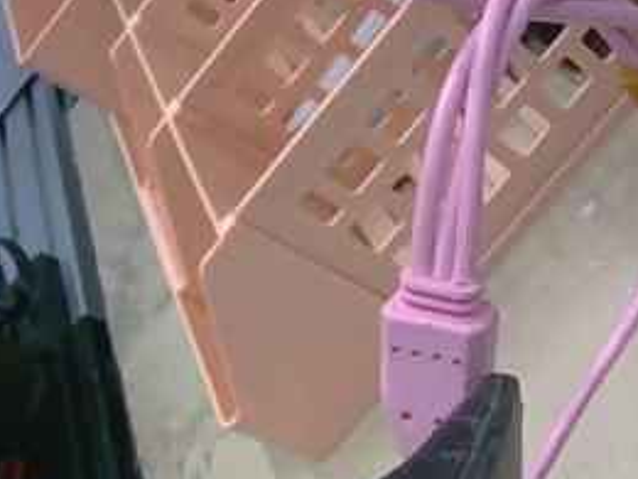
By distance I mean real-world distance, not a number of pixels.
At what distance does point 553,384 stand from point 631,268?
0.145ft

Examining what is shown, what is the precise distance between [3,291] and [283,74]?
11.27 inches

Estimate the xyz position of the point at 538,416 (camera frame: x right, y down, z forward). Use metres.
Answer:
(0.068, 0.055, 0.328)

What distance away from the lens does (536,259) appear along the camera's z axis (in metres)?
0.358

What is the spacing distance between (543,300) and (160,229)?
0.191 meters

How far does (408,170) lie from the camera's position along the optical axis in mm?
345

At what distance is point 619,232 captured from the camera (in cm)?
33.5

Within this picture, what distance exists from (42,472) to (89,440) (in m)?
0.025

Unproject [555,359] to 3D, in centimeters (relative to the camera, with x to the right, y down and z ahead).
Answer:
(7.5, 3.8, 33.3)

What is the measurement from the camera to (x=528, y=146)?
35.5 centimetres

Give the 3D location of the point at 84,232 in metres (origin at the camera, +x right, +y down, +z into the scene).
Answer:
(-0.125, -0.003, 0.655)

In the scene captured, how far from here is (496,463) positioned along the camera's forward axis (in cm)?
10.9

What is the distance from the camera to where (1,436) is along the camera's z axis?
0.549m

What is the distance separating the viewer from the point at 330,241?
0.349 metres

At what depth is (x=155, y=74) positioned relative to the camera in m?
0.429

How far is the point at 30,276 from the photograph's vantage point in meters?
0.618
